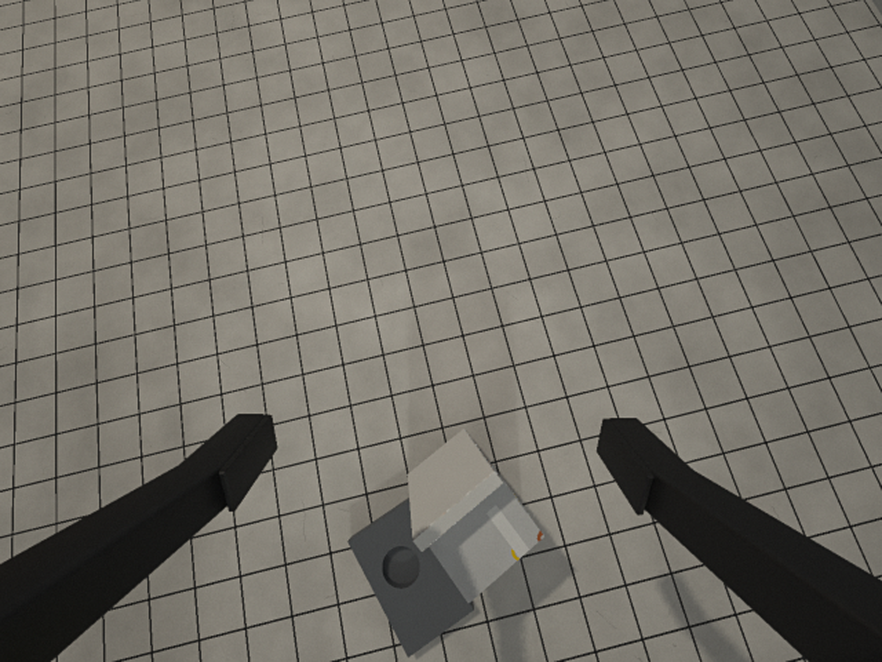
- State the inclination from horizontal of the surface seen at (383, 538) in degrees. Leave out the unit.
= 0
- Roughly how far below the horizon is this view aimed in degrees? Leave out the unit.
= 78
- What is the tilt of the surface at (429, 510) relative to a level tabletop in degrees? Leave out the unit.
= 75
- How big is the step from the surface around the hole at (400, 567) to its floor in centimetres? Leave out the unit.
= 0.6
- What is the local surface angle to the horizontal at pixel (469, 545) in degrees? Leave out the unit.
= 0
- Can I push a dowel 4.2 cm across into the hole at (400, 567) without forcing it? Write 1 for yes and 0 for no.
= 0
